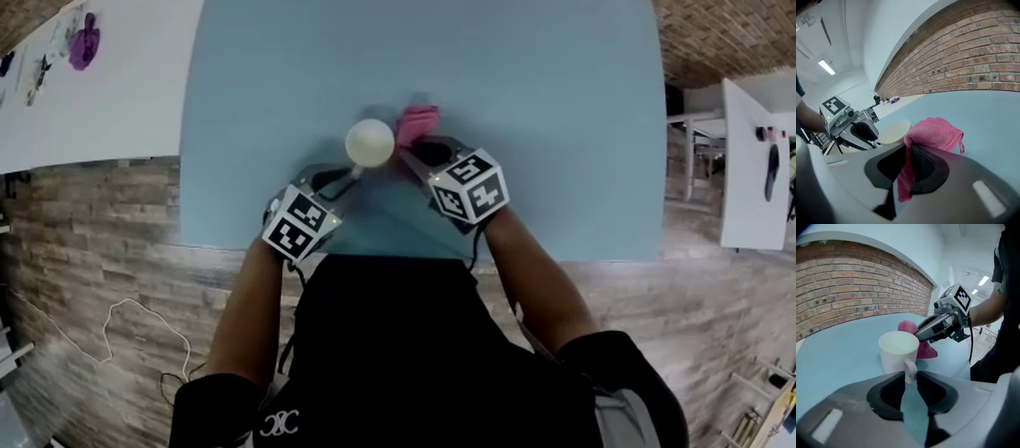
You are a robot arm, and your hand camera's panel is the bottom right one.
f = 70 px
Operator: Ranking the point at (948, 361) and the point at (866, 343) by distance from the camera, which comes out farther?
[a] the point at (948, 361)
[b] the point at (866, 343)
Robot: b
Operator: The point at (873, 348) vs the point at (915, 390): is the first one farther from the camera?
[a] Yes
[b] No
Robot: a
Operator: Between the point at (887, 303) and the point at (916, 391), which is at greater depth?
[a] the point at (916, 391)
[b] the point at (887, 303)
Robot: b
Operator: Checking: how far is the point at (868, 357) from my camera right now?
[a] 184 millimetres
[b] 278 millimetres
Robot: a
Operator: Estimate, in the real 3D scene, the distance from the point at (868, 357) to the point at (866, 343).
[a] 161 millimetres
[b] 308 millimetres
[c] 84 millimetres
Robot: c
